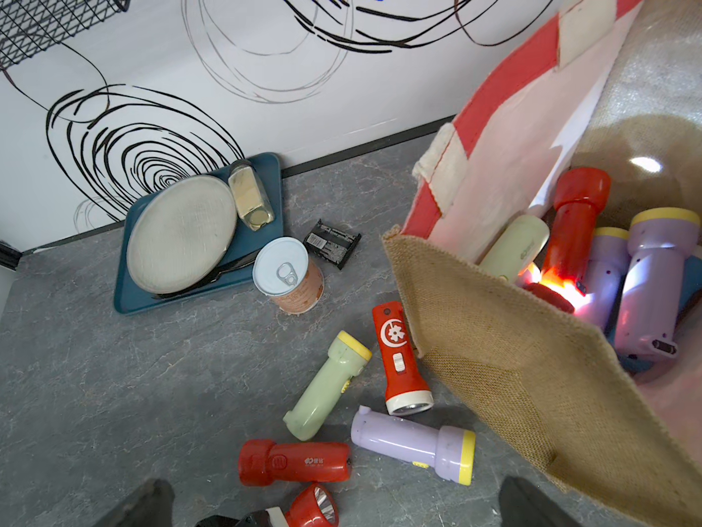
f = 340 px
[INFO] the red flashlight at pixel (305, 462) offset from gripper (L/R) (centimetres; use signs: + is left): 3.6
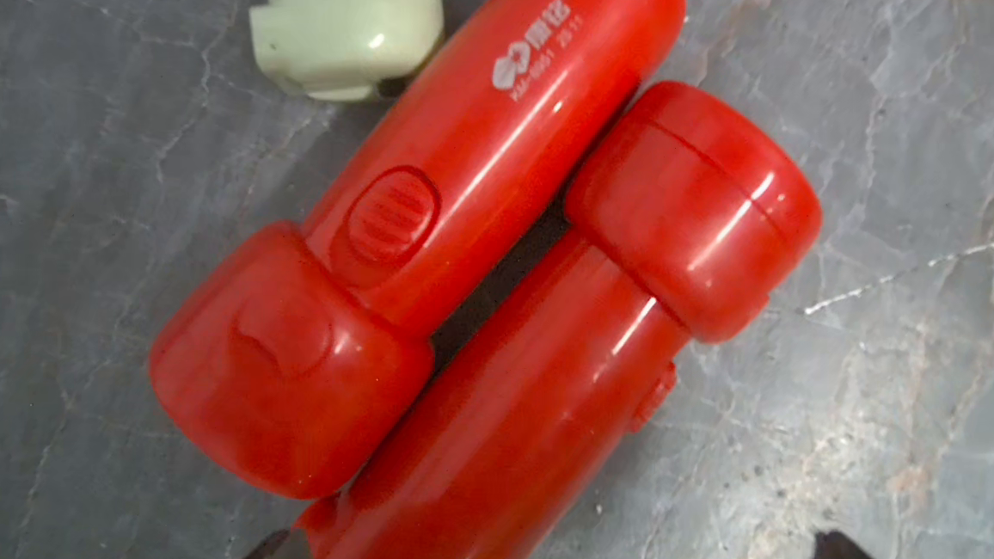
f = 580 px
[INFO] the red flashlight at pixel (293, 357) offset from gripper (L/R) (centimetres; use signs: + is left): 4.5
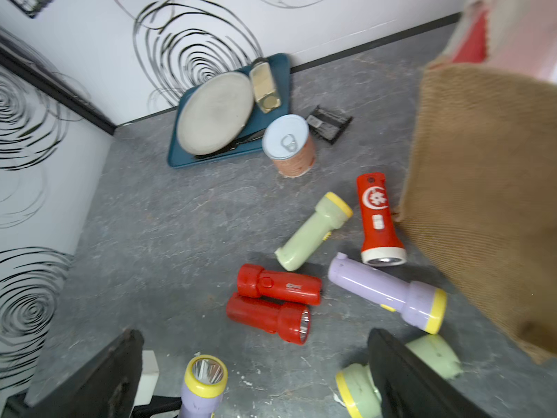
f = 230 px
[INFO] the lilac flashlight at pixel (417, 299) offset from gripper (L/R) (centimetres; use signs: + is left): -16.9
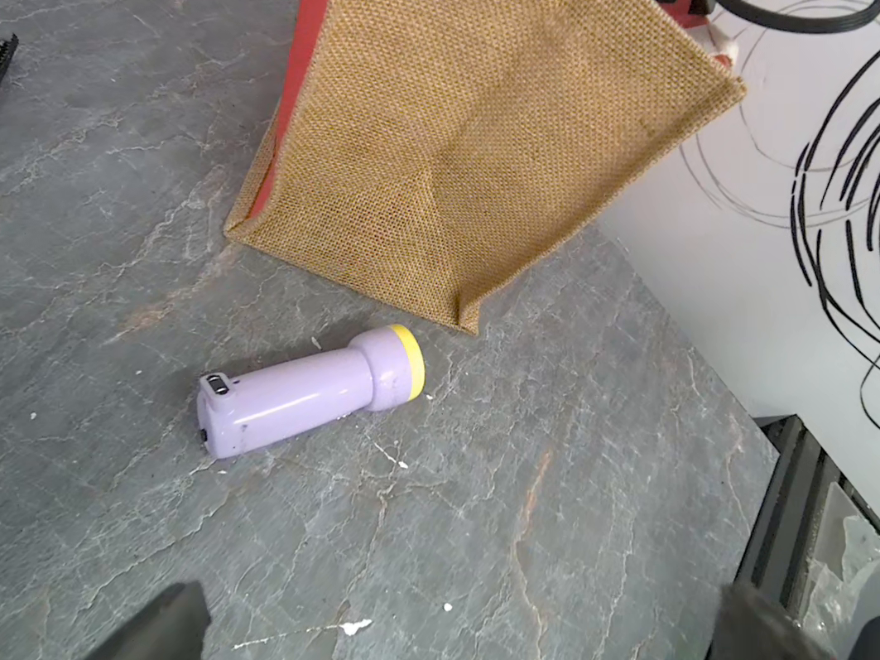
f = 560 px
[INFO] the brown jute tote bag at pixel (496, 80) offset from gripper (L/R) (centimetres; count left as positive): -1.9
